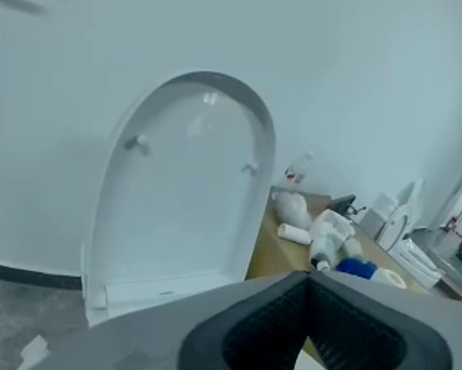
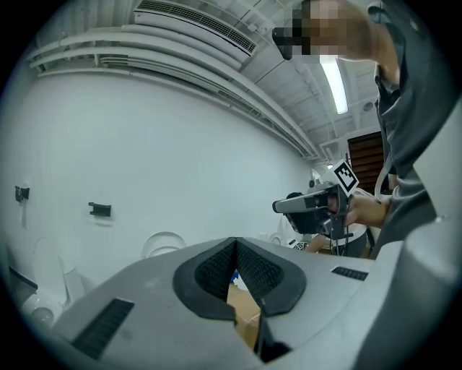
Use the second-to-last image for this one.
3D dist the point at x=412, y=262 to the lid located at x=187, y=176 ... 167.6 centimetres.
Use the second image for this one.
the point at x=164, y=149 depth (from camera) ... 87.8 centimetres.
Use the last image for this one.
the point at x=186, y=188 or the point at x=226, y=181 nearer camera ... The point at x=186, y=188.
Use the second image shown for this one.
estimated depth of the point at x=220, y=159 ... 119.5 centimetres.
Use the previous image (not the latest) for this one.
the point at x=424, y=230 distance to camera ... 238.3 centimetres.
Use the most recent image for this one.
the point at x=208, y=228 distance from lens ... 100.5 centimetres.
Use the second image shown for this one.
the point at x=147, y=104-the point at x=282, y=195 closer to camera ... The point at x=147, y=104.
